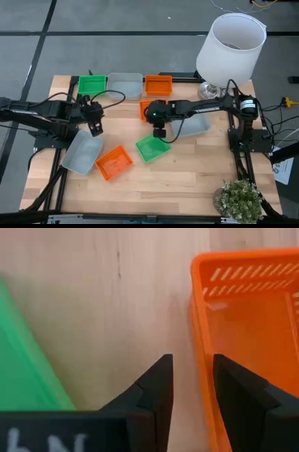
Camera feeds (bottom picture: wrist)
Operator: What about the orange basket at x=286, y=331, within 25 cm of the jaw tips?
Robot: Yes
